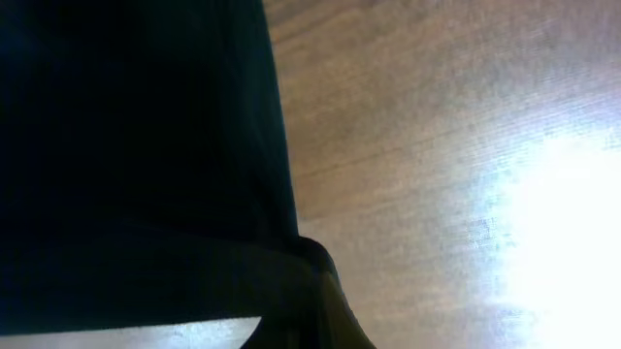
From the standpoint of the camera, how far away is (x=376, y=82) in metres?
0.164

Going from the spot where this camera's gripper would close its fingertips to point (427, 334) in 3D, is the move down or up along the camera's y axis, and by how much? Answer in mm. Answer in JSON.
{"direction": "down", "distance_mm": 72}

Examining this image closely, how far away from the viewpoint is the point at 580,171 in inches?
6.26

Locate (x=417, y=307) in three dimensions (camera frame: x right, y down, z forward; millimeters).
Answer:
(71, 86, 201)

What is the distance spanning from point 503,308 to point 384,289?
0.233 ft

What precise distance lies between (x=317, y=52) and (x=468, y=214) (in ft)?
0.400

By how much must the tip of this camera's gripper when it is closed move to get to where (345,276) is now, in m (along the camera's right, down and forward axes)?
(0.025, 0.032, 0.109)

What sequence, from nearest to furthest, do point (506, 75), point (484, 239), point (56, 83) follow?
point (506, 75) < point (484, 239) < point (56, 83)

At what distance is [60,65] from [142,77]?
58 mm

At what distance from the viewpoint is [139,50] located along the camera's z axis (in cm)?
18.3

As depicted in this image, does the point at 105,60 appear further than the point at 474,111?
Yes

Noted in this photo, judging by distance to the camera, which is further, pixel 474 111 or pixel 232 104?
pixel 232 104

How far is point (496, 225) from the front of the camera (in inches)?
6.91

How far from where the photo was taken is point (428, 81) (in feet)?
0.523

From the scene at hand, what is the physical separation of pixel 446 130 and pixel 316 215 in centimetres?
8.8

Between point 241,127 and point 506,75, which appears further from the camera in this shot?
point 241,127

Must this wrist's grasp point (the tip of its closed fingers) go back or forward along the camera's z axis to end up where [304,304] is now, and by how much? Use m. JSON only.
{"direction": "back", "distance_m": 0.021}

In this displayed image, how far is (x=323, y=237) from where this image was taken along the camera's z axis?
0.198 metres

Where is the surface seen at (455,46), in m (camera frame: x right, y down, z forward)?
(0.072, -0.062, 0.152)

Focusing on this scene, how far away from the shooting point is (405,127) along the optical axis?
169mm

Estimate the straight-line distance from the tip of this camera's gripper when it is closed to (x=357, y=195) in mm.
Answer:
98

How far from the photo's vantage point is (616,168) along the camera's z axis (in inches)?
6.13

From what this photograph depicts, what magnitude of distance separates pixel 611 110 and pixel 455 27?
0.275ft

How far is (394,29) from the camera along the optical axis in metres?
0.155

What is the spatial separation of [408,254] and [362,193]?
48mm

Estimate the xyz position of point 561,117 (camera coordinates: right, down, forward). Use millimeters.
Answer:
(125, -27, 153)

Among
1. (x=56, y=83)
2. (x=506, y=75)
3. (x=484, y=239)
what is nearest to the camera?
(x=506, y=75)
